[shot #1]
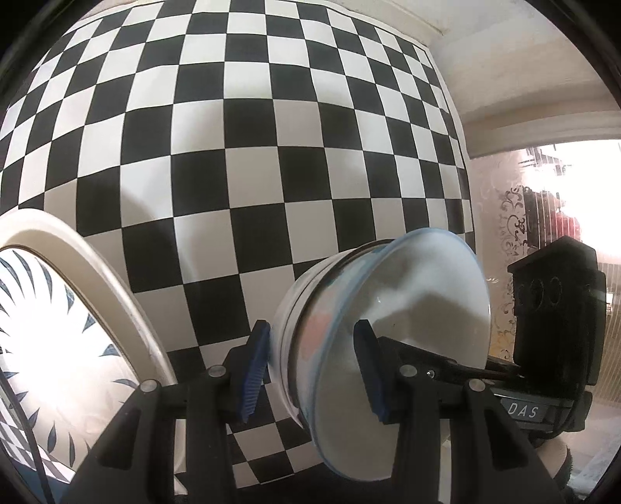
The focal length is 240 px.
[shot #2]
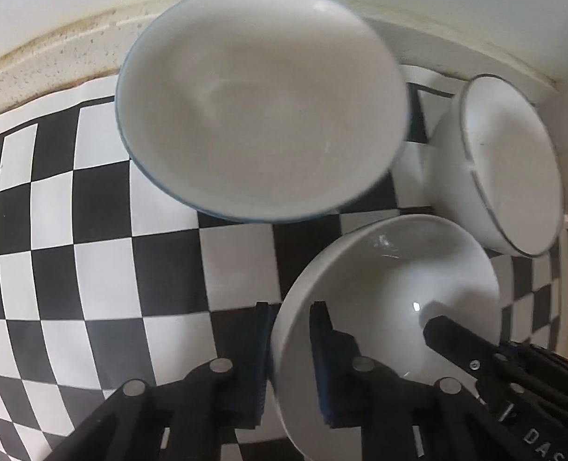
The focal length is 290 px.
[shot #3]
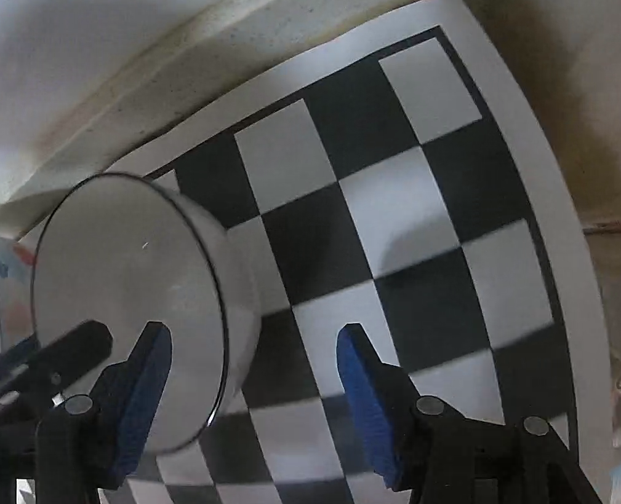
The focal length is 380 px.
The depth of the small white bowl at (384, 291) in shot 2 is 0.154m.
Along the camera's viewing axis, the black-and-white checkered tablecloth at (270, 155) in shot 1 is 0.166m out.
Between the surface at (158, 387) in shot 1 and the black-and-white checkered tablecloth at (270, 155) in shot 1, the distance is 0.165m.
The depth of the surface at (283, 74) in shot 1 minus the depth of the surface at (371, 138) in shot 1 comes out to -0.045m.
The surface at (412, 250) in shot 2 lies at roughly 0.144m from the camera.
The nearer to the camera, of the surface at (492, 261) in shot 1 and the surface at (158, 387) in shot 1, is the surface at (158, 387) in shot 1.
